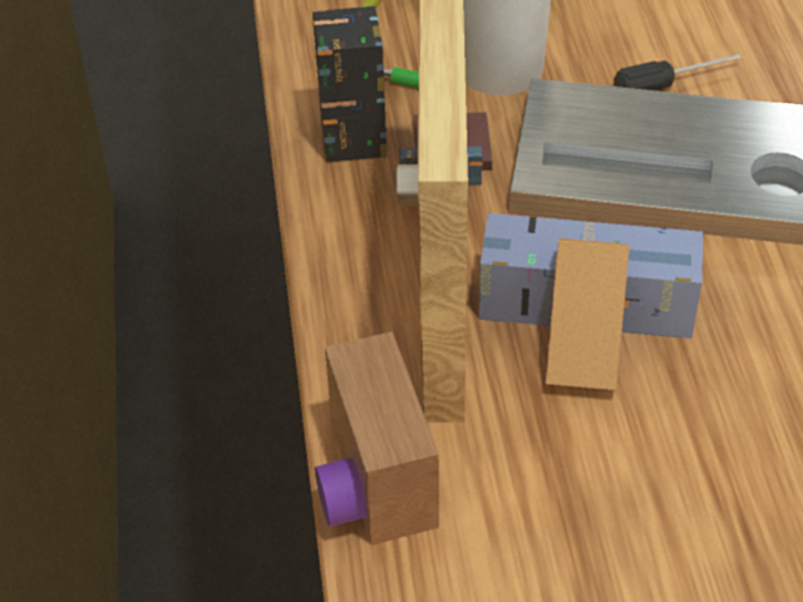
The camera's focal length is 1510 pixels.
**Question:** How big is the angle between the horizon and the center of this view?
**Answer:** 47 degrees

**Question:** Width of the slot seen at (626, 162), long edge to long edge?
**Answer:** 0.023 metres

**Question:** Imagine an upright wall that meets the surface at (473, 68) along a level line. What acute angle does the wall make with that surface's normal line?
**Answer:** 88 degrees

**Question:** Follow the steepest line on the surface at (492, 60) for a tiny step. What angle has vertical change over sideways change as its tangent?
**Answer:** 88 degrees

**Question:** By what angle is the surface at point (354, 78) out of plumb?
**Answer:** 0 degrees

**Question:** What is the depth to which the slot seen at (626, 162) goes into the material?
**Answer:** 0.009 metres

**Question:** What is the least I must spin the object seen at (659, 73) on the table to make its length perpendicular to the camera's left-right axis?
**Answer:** 72 degrees

